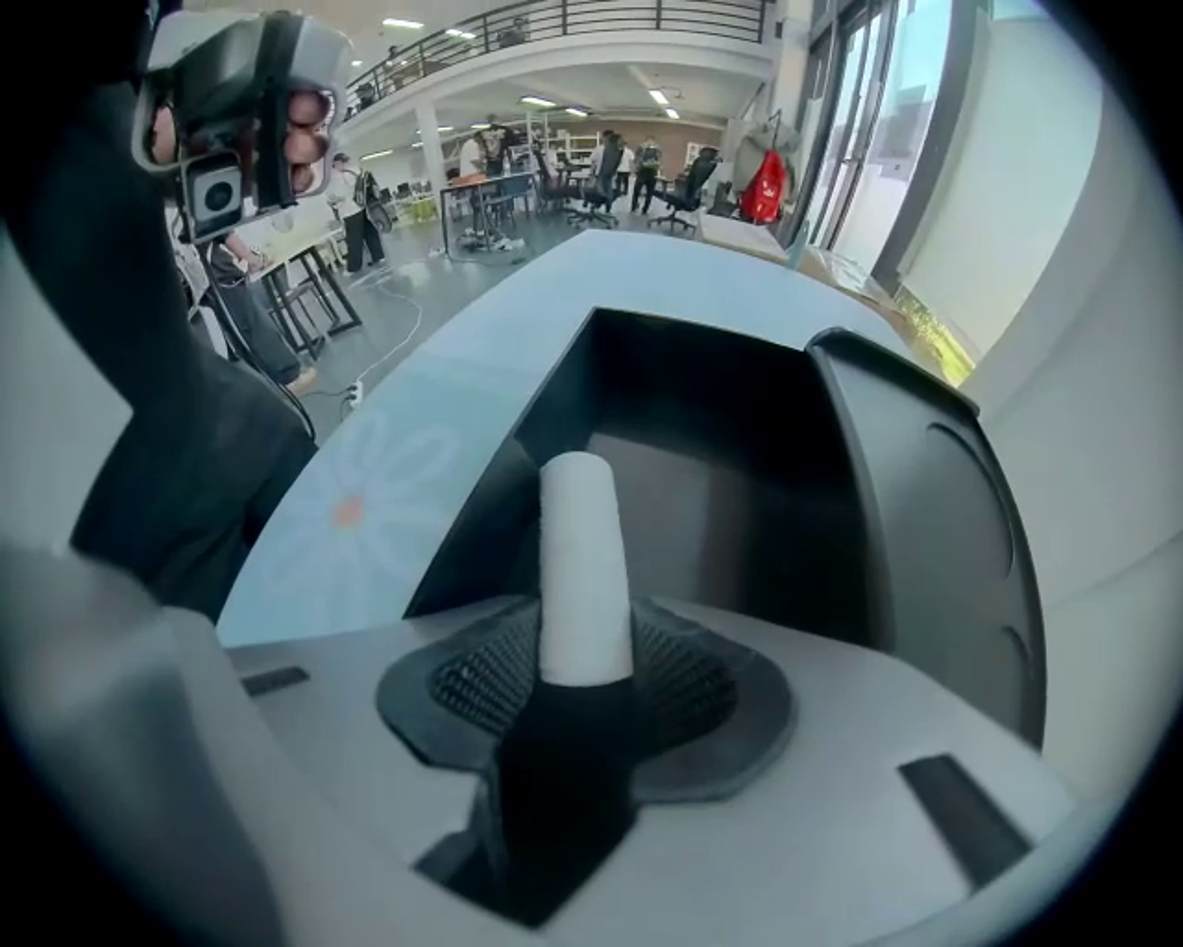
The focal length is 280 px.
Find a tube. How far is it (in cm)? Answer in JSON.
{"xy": [585, 553], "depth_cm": 10.6}
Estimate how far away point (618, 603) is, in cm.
10.1
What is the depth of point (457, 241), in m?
2.645
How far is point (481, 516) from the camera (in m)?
0.095
